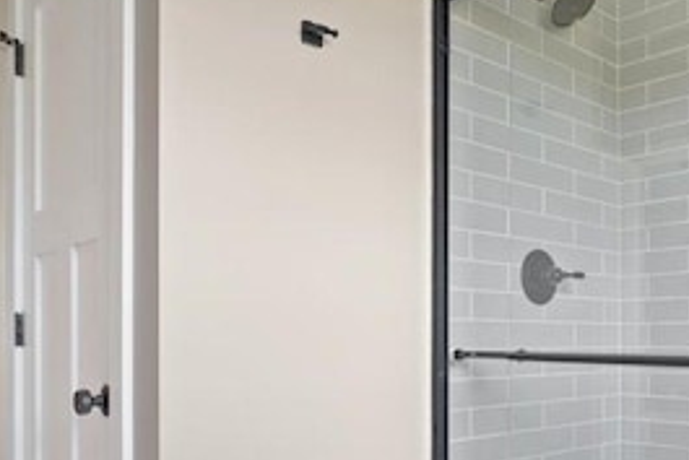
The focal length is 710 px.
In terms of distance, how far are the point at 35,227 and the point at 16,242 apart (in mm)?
119

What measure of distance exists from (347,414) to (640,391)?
83 cm

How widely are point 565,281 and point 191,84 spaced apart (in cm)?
105

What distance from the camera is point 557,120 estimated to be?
6.62 feet

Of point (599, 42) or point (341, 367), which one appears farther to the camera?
point (599, 42)

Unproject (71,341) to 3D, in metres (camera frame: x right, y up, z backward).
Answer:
(-0.64, -0.29, -1.90)

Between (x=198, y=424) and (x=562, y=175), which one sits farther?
(x=562, y=175)

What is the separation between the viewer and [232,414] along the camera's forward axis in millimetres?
1507

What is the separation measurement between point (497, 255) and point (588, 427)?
0.56 meters

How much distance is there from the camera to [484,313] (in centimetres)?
190

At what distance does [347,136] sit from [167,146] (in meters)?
0.43

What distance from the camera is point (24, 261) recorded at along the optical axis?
2.24 m

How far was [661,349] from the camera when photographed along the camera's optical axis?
1711 mm

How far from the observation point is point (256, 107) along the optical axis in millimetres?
1649

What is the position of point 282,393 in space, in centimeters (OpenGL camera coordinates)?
(-13, -36, -158)

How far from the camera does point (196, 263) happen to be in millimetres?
1517

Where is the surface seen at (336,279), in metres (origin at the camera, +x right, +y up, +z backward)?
(-0.01, -0.12, -1.71)

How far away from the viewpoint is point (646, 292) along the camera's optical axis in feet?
5.85

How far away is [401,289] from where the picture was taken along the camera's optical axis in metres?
1.84

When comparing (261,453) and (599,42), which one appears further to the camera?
(599,42)

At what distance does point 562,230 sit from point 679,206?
1.08 ft
